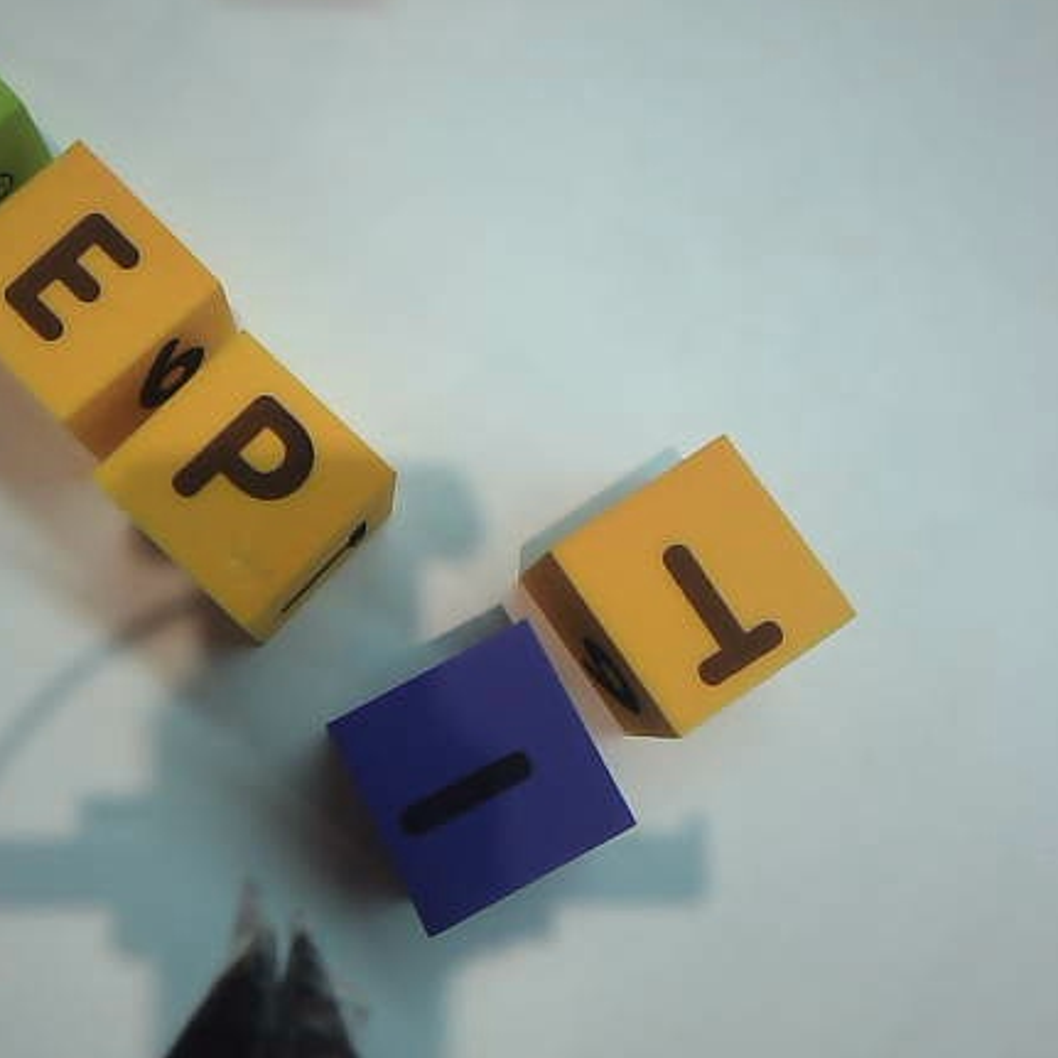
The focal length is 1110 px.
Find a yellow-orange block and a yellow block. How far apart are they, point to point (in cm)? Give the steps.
Yellow-orange block: at (246, 479), depth ≈ 25.4 cm
Yellow block: at (688, 592), depth ≈ 25.1 cm
Gap across the image ≈ 10.3 cm
Depth gap = 25.4 - 25.1 = 0.3 cm
Total distance = √(gap across the image² + depth gap²) = √(10.3² + 0.3²) = 10.3 cm
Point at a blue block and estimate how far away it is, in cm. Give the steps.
Pixel: (474, 764)
Opposite edges: (422, 673), (533, 881)
Apparent size = √((533 - 422)² + (881 - 673)²) = 236 px
Physical size ≈ 5.0 cm
Depth = focal length × physical size / apparent size = 1110 × 5.0 / 236 = 23.5 cm
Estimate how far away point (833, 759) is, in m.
0.295
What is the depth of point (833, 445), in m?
0.310
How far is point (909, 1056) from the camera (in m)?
0.282
